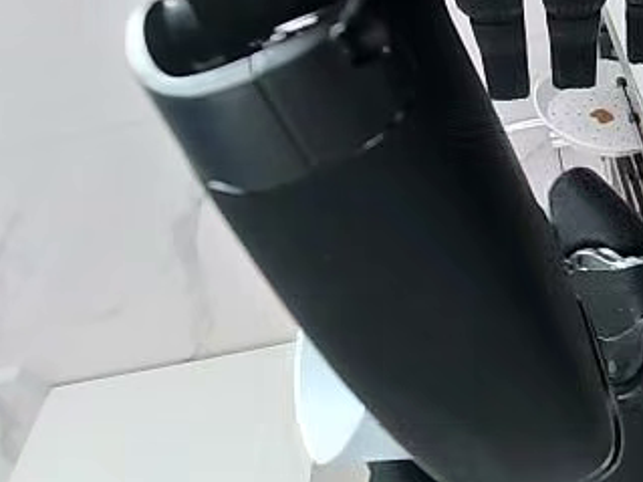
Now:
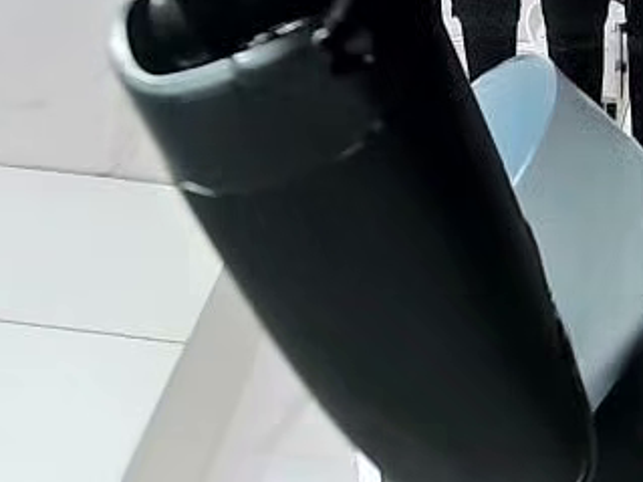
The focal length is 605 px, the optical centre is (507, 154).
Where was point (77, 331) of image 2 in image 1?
out of view
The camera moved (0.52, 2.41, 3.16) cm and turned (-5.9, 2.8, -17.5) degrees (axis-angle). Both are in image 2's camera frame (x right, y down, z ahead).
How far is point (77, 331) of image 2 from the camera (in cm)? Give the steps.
Same point in image 1: out of view, so can't triangulate
Estimated depth: about 83.9 cm
